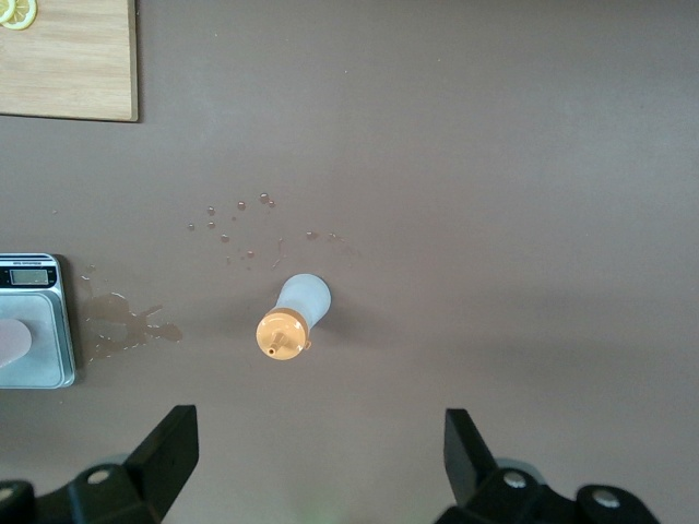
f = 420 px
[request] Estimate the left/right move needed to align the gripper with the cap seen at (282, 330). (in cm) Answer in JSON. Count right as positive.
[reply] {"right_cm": -5.9}
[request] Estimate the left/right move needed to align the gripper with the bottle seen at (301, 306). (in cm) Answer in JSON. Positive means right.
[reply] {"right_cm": -4.4}
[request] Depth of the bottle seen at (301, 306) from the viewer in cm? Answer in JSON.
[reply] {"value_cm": 48.4}
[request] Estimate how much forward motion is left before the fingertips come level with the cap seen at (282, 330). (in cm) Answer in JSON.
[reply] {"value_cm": 27.5}
